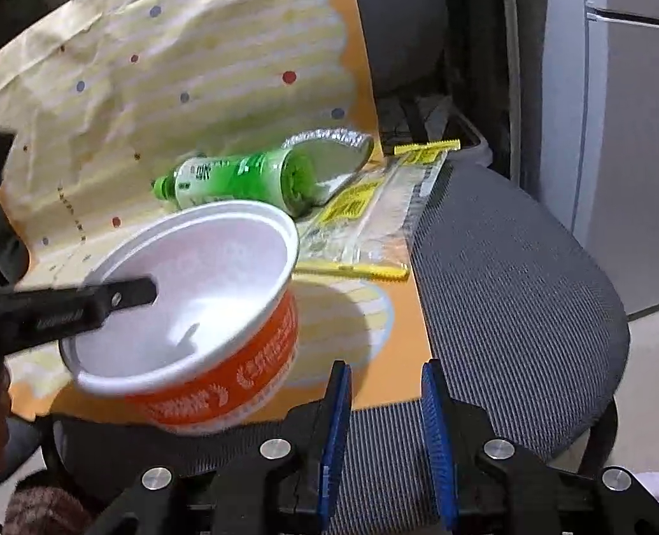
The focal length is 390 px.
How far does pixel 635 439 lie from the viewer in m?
0.475

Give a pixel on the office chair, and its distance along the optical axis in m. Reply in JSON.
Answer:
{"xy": [514, 289], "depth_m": 0.223}

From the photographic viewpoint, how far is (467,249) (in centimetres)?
26.3

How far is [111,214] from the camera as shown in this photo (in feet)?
1.613

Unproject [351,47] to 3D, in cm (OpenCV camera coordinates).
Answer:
(1.7, -23.8, 37.6)

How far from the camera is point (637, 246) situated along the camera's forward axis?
52.7 centimetres

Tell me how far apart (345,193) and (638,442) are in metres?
0.637

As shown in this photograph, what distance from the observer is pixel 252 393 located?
18.8cm

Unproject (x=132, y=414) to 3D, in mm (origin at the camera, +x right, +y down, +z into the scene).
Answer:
(-130, 92, 218)

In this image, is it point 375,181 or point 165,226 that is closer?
point 165,226

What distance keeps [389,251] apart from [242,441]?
0.167 m

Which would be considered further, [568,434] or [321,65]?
[321,65]

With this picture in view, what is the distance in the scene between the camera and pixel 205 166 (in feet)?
1.282

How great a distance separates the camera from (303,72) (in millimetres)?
392

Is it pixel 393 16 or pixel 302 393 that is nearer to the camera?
pixel 302 393

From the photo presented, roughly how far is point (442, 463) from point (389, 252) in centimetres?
22.1

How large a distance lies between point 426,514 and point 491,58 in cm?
63.9

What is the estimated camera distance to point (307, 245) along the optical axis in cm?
33.0
